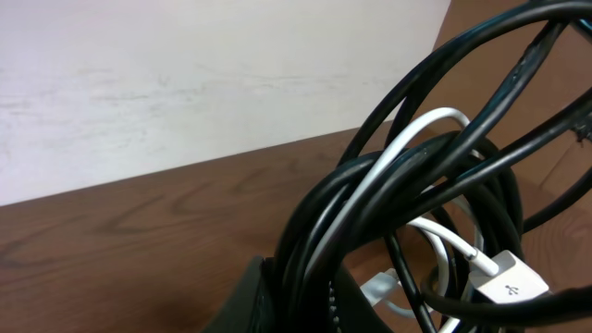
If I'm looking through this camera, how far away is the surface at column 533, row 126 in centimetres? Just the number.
73.7
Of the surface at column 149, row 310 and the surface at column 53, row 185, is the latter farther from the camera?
yes
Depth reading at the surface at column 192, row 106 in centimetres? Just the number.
50.6
